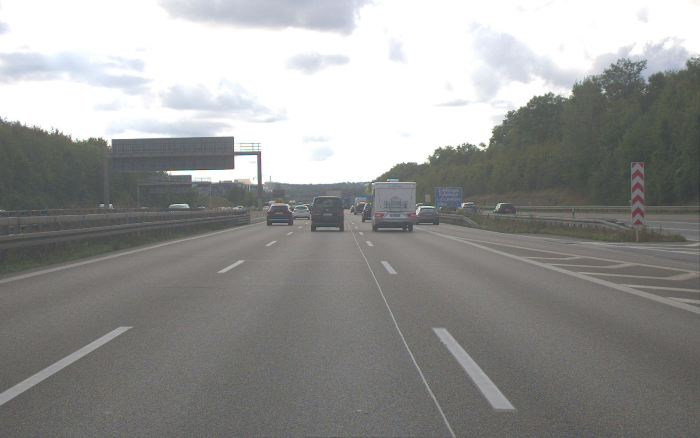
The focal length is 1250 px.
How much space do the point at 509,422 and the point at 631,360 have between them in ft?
12.5

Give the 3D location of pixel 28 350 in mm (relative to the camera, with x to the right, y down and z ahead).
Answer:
(-3250, 1374, 12732)

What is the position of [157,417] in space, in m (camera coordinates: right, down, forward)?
(-1.36, 1.44, 8.92)

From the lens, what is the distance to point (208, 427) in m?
8.45

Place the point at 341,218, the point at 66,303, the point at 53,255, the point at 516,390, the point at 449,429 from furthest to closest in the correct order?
the point at 341,218
the point at 53,255
the point at 66,303
the point at 516,390
the point at 449,429

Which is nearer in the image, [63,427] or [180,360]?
[63,427]

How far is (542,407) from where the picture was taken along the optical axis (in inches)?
365

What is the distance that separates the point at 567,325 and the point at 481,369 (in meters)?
4.19

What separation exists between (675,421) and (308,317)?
811 cm

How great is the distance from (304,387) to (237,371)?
1.10 meters

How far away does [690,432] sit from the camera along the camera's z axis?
8.40 meters

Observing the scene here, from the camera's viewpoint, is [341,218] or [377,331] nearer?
[377,331]

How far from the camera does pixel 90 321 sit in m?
15.7

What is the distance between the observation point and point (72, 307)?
17598 mm

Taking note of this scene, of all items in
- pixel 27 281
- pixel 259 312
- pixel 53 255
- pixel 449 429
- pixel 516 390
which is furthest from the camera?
pixel 53 255

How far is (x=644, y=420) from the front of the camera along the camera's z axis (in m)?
8.88

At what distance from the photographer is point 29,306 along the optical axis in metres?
17.9

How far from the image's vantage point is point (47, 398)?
31.7 feet

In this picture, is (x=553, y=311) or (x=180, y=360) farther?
(x=553, y=311)

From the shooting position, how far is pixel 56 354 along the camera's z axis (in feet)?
40.7

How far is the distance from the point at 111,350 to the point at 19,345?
1274 millimetres

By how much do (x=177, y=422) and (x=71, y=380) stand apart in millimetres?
2242

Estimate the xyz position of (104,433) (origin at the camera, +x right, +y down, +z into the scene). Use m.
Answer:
(-1.58, 1.41, 8.14)
